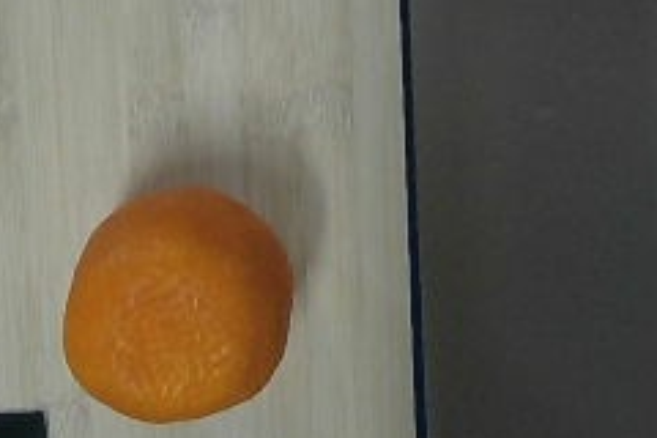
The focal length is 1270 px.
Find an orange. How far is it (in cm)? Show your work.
Location: (182, 294)
Edges: (177, 190), (177, 420)
Size in pixels = 420 - 190 = 230 px
Physical size ~ 7.0 cm
Depth = focal length * physical size / size in pixels = 1270 * 7.0 / 230 = 38.7 cm
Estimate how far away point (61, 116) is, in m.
0.436
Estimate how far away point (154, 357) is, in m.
0.371
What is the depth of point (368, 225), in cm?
43.7
